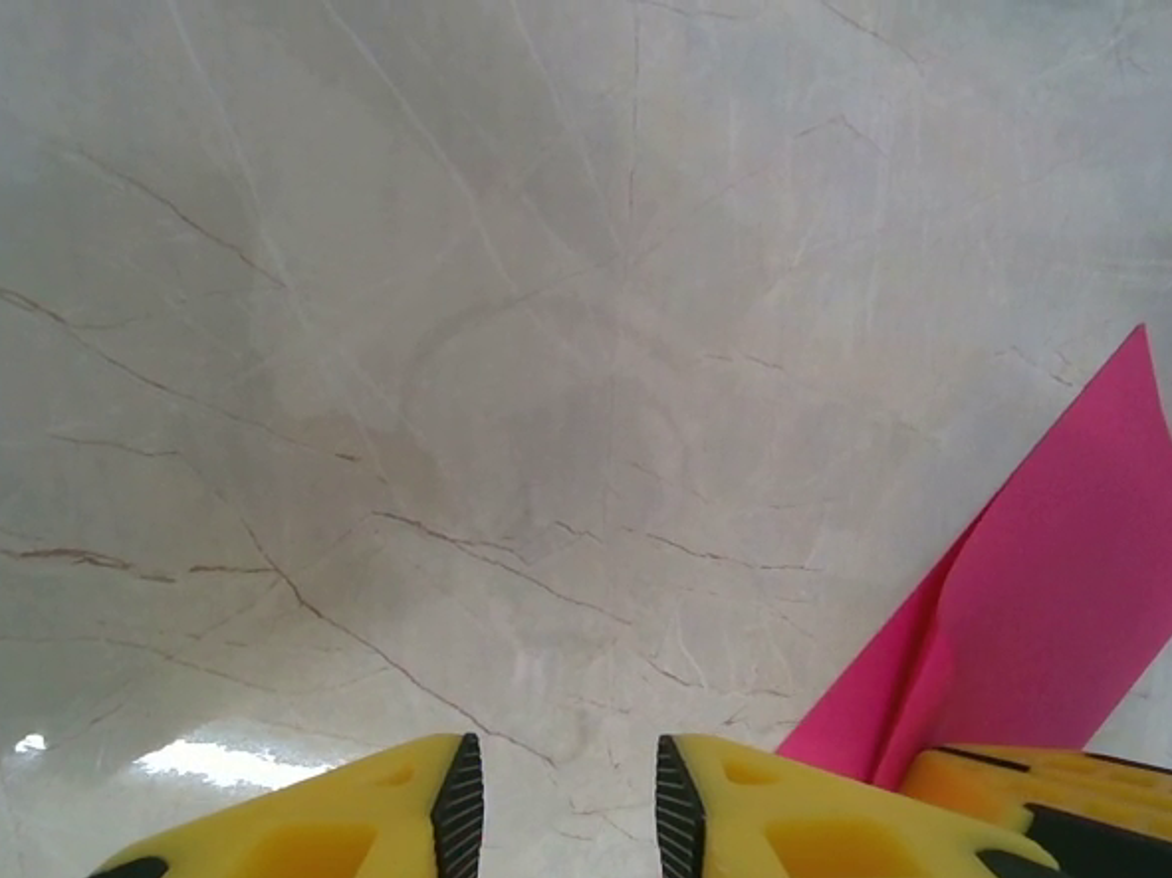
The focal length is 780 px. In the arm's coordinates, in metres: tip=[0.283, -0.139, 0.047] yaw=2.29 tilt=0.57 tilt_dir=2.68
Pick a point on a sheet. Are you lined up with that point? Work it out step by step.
Sheet: at (1069, 597)
Going straight down, the gripper lands at: (464, 668)
Gap right in the image ≈ 0.167 m
Gap up in the image ≈ -0.024 m, after correcting for the viewing angle (in raw pixels, the point is above the landing spot)
Image right, in the arm's axes = (cos(yaw), sin(yaw)) = (cos(2.29), sin(2.29)) = (-0.659, 0.752)
Image up, in the arm's axes = (-sin(yaw), cos(yaw)) = (-0.752, -0.659)
Move = gap right × image right + gap up × image up = 0.167 × (-0.659, 0.752) + (-0.024) × (-0.752, -0.659) = (-0.092, 0.141) m
Goal = tip + move = (0.283, -0.139) + (-0.092, 0.141) = (0.191, 0.002) m
Distance to move = √((-0.092)² + 0.141²) = 0.168 m
Lined up (within 0.02 m)? 0.168 ≥ 0.02, so no
